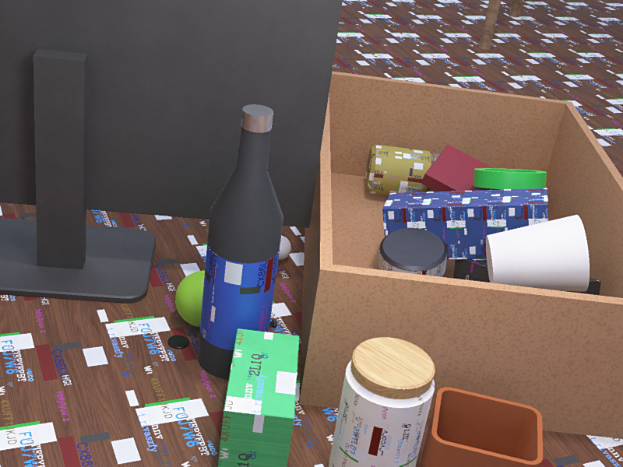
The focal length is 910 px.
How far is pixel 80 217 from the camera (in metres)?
1.09

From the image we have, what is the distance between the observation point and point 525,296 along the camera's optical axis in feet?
2.97

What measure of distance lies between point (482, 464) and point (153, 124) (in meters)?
0.54

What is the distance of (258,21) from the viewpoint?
40.05 inches

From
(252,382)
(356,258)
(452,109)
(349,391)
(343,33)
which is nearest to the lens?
(349,391)

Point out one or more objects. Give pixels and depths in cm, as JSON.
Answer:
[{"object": "jar", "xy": [397, 170], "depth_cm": 139.1}, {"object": "box", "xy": [466, 215], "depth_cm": 116.7}, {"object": "can", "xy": [413, 252], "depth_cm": 113.4}]

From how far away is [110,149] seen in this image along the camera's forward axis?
1.08m

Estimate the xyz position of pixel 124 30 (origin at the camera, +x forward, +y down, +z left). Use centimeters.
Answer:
(101.3, -22.6, 20.8)

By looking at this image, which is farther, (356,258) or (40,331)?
(356,258)

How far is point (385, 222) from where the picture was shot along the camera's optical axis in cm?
119.5

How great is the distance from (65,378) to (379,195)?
2.093 ft

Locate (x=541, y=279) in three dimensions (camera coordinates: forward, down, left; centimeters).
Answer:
(102.4, 5.1, -25.9)

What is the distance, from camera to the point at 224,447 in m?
0.86

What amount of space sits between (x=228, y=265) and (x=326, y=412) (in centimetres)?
19.2

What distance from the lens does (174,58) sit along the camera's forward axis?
1032 millimetres

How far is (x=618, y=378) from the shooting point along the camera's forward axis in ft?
3.13

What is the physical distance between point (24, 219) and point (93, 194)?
0.16 meters

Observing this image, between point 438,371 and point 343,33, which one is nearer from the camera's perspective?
point 438,371
